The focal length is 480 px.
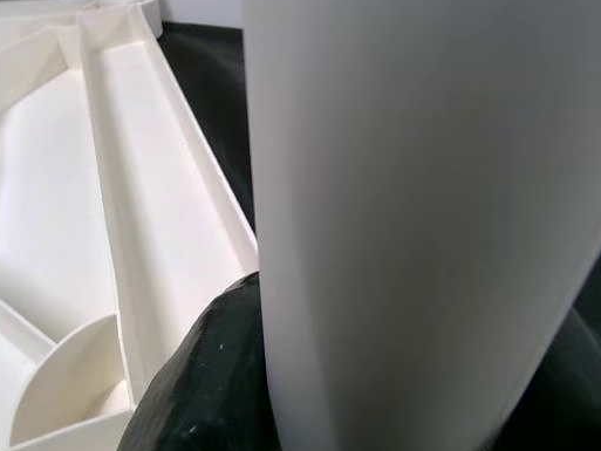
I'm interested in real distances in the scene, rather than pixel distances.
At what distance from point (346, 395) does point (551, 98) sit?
0.039 meters

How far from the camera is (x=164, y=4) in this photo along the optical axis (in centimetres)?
44.3

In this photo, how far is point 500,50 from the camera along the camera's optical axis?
4.4 cm

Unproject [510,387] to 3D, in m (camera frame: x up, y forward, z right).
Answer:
(-0.019, 0.055, 0.025)

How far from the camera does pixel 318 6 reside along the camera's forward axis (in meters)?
0.047

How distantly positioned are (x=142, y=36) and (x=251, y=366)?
1.380ft

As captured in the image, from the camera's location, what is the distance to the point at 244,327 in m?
0.064

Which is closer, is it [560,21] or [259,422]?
[560,21]

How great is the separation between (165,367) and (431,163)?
0.138ft

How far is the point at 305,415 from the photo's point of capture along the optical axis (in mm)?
60

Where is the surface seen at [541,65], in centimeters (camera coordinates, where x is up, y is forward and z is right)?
(1.5, 4.4, 2.3)

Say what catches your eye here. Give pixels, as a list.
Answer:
- leg (446, 193)

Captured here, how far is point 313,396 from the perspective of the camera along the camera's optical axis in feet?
0.190

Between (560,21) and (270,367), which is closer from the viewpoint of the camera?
(560,21)

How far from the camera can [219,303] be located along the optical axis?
0.068 metres

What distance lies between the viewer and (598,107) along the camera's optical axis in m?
0.046
